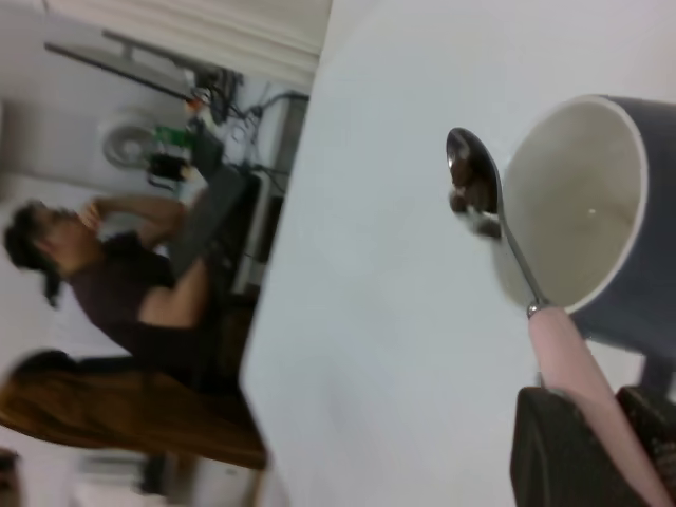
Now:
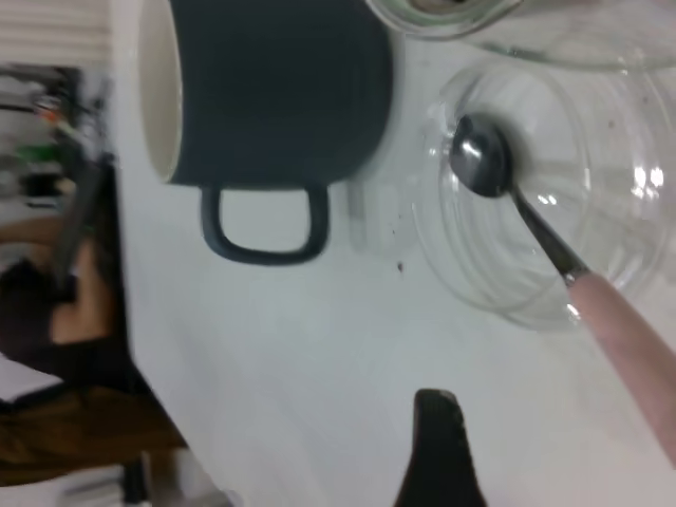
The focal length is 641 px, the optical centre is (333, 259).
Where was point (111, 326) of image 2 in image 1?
[198, 321]
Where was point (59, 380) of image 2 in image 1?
[128, 355]
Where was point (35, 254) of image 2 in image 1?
[144, 229]
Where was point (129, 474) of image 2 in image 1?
[152, 462]
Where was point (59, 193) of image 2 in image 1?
[181, 179]
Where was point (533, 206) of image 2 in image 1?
out of view
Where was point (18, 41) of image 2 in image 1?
[238, 50]
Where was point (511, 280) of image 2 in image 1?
out of view
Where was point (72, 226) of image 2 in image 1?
[200, 221]
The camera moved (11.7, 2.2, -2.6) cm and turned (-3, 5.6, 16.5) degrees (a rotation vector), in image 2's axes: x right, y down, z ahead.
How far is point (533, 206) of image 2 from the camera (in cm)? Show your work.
Match in image 1: out of view, so can't triangulate
Estimated depth ~ 20.8 cm
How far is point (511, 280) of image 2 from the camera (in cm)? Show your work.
Match in image 1: out of view, so can't triangulate
Estimated depth ~ 22.2 cm
